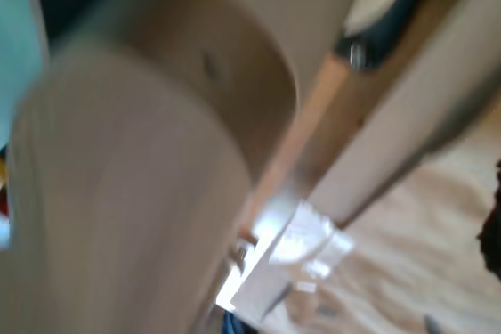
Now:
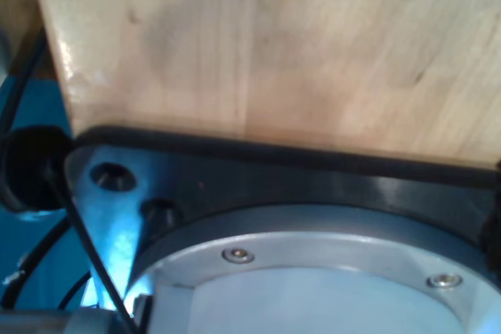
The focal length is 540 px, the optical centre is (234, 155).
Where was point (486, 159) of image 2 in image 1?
out of view
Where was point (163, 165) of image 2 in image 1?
out of view
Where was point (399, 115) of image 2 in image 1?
out of view
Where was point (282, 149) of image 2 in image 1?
out of view
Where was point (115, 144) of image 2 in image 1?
out of view
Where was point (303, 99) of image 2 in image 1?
out of view
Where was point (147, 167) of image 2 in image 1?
out of view
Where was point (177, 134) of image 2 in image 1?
out of view
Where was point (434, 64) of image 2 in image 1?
out of view
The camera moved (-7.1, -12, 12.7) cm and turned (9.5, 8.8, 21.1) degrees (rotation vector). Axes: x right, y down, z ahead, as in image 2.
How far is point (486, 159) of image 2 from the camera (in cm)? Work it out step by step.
Same point in image 1: out of view, so can't triangulate
Depth by eye: about 12.9 cm
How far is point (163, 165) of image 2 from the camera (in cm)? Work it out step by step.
Same point in image 1: out of view, so can't triangulate
Depth by eye: about 13.2 cm
